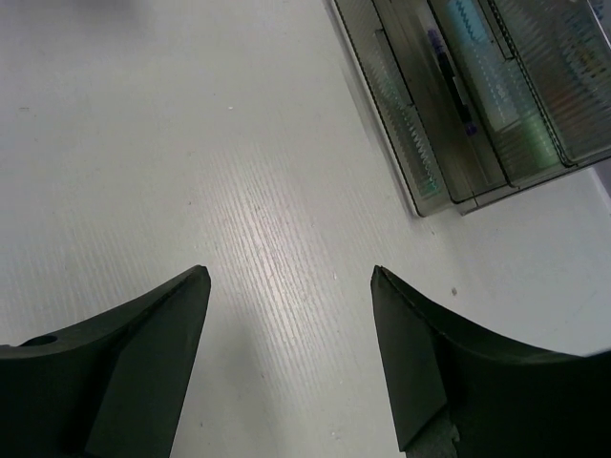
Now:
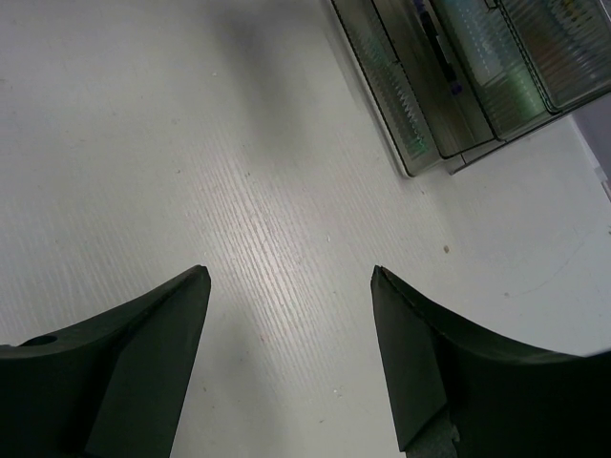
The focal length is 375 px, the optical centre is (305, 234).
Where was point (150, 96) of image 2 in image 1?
[166, 128]
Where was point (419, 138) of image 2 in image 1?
[432, 180]
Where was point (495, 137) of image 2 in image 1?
[507, 183]
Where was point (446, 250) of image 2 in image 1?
[454, 292]
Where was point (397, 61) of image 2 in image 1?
[412, 104]
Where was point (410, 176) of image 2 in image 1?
[420, 216]
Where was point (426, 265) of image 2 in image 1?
hidden
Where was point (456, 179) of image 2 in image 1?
[468, 222]
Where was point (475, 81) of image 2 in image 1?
[490, 126]
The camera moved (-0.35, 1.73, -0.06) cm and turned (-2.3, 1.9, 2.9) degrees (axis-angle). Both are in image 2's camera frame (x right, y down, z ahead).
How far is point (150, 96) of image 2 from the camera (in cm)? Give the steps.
In image 1: (166, 128)
Lens distortion: small
Corrected for the turn = (166, 128) rotated by (2.3, -1.9, -2.9) degrees = (144, 118)
Parallax in y = 118 − 96 = 22 px
Pixels from centre = 118 − 234 = -116 px
Depth = (focal length × move down − pixels from centre × move ahead) / parallax = (375 × 1.73 − (-116) × (-0.06)) / 22 = (648.75 − 6.96) / 22 = 641.79 / 22 = 29.2 cm
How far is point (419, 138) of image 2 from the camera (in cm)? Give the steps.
In image 1: (432, 180)
Lens distortion: small
Corrected for the turn = (432, 180) rotated by (2.3, -1.9, -2.9) degrees = (416, 159)
Parallax in y = 159 − 138 = 21 px
Pixels from centre = 159 − 234 = -75 px
Depth = (focal length × move down − pixels from centre × move ahead) / parallax = (375 × 1.73 − (-75) × (-0.06)) / 21 = (648.75 − 4.5) / 21 = 644.25 / 21 = 30.7 cm
